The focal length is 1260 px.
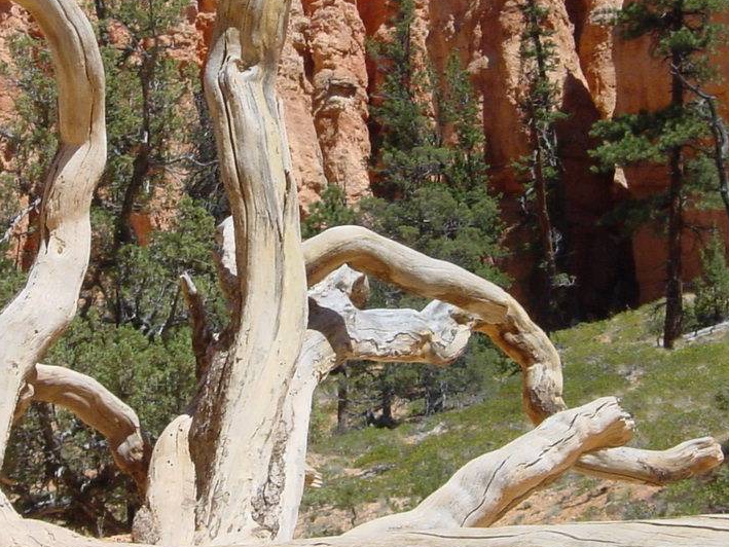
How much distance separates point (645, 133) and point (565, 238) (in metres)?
11.0

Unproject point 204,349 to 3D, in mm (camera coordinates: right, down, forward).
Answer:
(-716, 333, 5630)

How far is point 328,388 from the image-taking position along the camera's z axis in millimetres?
26506

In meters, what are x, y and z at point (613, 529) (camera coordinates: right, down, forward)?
(0.54, 0.55, 2.79)

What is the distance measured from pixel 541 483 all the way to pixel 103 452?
21.6 feet

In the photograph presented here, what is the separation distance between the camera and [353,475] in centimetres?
1795

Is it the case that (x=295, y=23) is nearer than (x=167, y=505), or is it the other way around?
(x=167, y=505)

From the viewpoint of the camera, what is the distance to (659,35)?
25.7m

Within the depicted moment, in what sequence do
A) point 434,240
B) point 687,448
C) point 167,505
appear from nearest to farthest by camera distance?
point 167,505 → point 687,448 → point 434,240

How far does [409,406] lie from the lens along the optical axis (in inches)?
969

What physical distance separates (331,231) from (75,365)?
21.2 feet

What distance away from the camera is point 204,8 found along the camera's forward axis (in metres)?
43.1

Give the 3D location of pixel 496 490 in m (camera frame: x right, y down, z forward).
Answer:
(0.52, 0.86, 5.14)

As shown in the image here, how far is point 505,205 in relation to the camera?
133 ft

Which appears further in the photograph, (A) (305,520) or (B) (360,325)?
(A) (305,520)

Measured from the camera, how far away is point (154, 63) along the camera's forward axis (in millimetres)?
15780

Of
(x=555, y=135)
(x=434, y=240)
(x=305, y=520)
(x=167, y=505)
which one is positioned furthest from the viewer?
(x=555, y=135)

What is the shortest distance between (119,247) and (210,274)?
129 cm

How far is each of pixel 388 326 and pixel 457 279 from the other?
523 millimetres

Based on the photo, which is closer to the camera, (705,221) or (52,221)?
(52,221)

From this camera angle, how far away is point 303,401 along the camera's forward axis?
5.29 meters

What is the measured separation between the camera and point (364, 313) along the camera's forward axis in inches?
236

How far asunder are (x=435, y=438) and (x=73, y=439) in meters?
8.91
